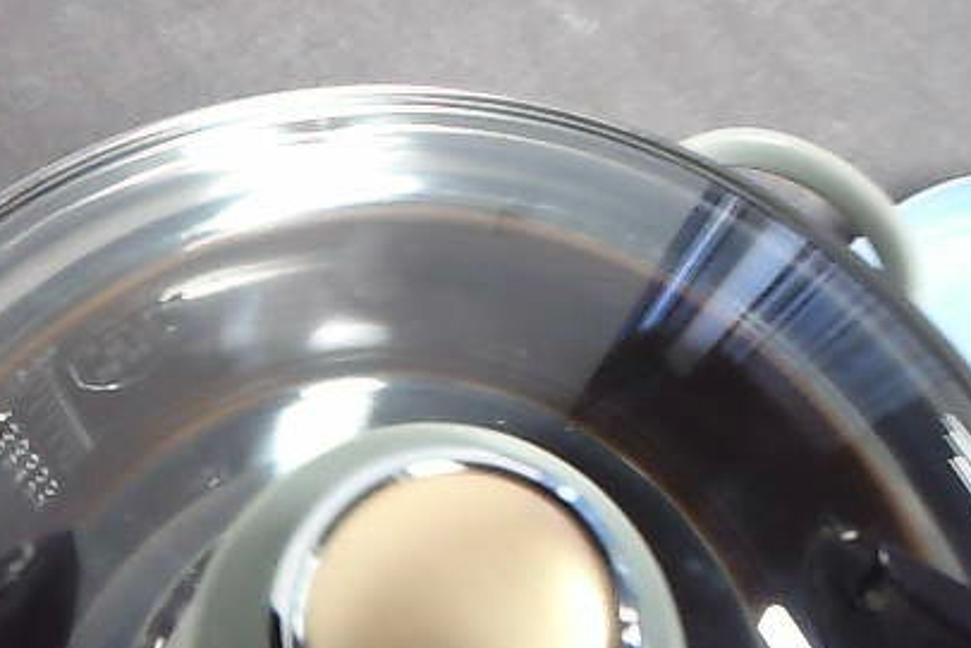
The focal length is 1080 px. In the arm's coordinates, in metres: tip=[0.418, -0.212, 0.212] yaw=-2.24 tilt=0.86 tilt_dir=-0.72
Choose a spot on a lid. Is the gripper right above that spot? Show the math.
Lid: at (673, 388)
Going straight down, the gripper lands at: (445, 570)
Gap right in the picture ≈ 0.056 m
Gap up in the picture ≈ 0.067 m
Picture right, in the arm's axes = (cos(yaw), sin(yaw)) = (cos(-2.24), sin(-2.24)) = (-0.620, -0.784)
Picture up, in the arm's axes = (-sin(yaw), cos(yaw)) = (0.784, -0.620)
Move = gap right × picture right + gap up × picture up = 0.056 × (-0.620, -0.784) + 0.067 × (0.784, -0.620) = (0.018, -0.085) m
New position = tip + move = (0.418, -0.212) + (0.018, -0.085) = (0.436, -0.297) m
Length of the move = √(0.018² + (-0.085)²) = 0.087 m
Lined up (within 0.02 m)? 0.087 ≥ 0.02, so no
